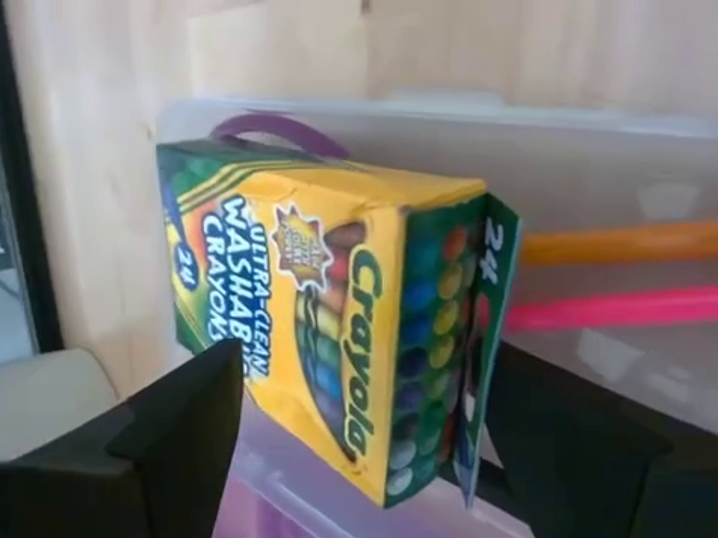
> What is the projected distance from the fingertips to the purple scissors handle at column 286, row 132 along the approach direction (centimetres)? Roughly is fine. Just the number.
8
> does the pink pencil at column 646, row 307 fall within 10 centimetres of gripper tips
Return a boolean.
True
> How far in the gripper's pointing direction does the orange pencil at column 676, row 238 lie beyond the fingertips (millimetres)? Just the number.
9
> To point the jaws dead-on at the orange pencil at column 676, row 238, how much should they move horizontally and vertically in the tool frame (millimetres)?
right by 71 / up by 26
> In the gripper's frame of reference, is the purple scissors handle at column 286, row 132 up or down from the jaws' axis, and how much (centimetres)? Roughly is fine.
up by 4
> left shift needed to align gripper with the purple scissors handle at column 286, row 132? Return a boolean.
True
